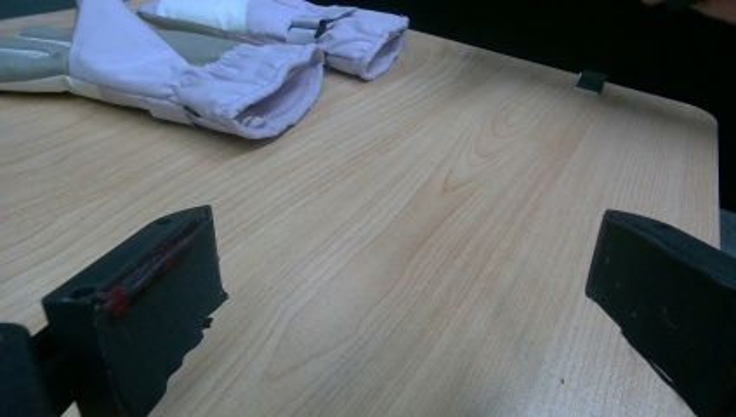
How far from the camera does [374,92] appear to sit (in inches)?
11.64

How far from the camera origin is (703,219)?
0.661ft

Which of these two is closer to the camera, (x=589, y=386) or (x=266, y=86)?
(x=589, y=386)

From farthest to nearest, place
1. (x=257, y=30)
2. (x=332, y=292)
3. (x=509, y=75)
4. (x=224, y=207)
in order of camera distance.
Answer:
(x=509, y=75), (x=257, y=30), (x=224, y=207), (x=332, y=292)

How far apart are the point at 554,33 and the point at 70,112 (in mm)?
422

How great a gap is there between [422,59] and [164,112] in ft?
0.76

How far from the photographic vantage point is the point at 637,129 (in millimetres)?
278

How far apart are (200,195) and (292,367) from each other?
0.11 metres

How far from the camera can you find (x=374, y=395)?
0.12 meters

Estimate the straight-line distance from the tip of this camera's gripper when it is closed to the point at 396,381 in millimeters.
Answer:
52

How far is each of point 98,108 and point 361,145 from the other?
0.18 meters

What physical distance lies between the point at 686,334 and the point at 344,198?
14.9 centimetres

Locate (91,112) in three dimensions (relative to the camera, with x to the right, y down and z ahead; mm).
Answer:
(-183, -64, 247)

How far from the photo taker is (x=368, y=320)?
0.14 metres

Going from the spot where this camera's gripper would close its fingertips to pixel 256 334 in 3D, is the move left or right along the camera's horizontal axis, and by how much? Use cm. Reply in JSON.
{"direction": "left", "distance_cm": 5.0}

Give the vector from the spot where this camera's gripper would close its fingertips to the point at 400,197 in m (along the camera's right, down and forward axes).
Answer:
(0.007, -0.014, 0.087)

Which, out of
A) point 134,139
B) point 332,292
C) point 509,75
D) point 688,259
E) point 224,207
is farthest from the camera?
point 509,75

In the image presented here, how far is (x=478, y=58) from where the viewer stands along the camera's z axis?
37.3 centimetres

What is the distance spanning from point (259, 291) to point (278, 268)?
0.043ft

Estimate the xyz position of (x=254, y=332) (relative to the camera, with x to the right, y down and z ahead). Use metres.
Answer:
(-0.041, 0.045, 0.136)

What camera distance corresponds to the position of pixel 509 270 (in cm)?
16.6

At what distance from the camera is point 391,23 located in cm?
32.5

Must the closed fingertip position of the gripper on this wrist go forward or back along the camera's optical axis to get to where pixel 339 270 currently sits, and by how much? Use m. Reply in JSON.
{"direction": "forward", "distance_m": 0.047}

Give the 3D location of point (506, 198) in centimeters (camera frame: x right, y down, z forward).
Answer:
(7.5, -0.5, 20.5)

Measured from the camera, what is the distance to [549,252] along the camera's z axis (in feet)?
0.58

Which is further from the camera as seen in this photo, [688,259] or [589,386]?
[589,386]

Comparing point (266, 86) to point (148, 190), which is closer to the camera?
point (148, 190)
